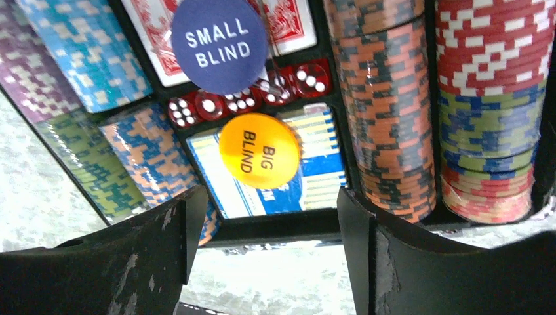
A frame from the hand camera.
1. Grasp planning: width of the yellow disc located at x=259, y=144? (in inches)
1.9 inches
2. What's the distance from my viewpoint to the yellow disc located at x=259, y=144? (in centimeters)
16.1 centimeters
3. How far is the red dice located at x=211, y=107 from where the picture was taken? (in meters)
0.161 meters
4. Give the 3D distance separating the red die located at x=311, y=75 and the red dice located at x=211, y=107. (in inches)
2.3 inches
